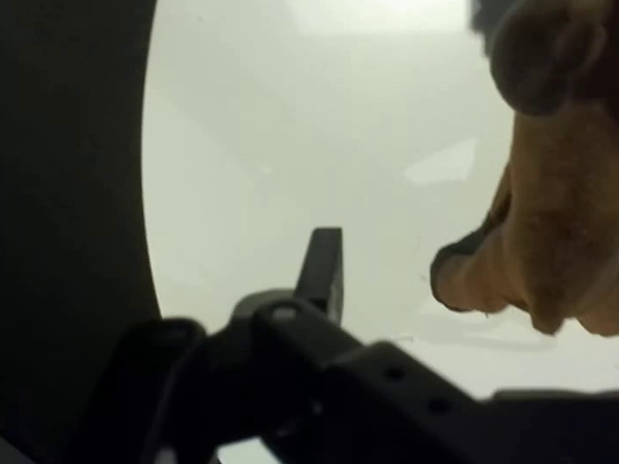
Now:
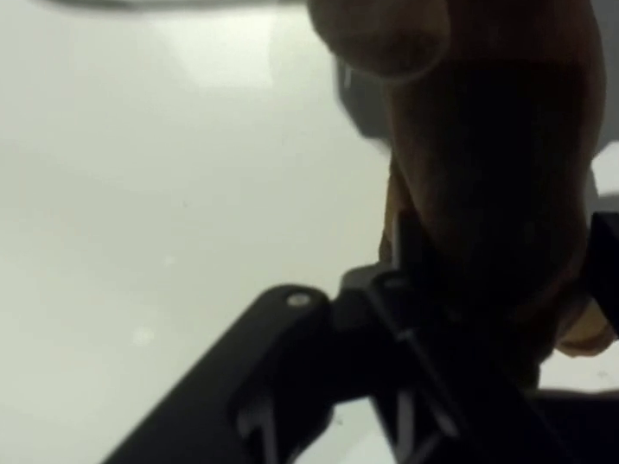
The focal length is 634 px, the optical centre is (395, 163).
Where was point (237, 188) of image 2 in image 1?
[396, 150]
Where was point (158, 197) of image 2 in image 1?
[341, 141]
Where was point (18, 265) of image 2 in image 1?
[232, 159]
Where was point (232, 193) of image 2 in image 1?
[391, 153]
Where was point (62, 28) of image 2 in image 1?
[321, 14]
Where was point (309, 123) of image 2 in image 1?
[461, 120]
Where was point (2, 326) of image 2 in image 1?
[206, 196]
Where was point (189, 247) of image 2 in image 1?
[349, 181]
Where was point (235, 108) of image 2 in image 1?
[414, 96]
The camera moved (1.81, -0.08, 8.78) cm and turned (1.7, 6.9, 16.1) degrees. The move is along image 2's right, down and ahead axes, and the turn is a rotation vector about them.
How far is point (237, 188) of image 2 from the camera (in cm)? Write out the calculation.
Same point in image 1: (396, 150)
Lens distortion: small
With the camera's turn undone = (396, 150) rotated by (-1.7, -6.9, -16.1) degrees = (319, 180)
Disparity in x = 319 − 237 = 82 px
Pixels from centre = 319 − 395 = -76 px
Depth = (focal length × move right − pixels from centre × move ahead) / disparity = (634 × 1.81 − (-76) × 8.78) / 82 = (1147.54 − (-667.28)) / 82 = 1814.82 / 82 = 22.1 cm
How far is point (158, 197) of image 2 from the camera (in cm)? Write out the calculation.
Same point in image 1: (341, 141)
Lens distortion: small
With the camera's turn undone = (341, 141) rotated by (-1.7, -6.9, -16.1) degrees = (263, 186)
Disparity in x = 263 − 158 = 105 px
Pixels from centre = 263 − 395 = -132 px
Depth = (focal length × move right − pixels from centre × move ahead) / disparity = (634 × 1.81 − (-132) × 8.78) / 105 = (1147.54 − (-1158.96)) / 105 = 2306.5 / 105 = 22.0 cm
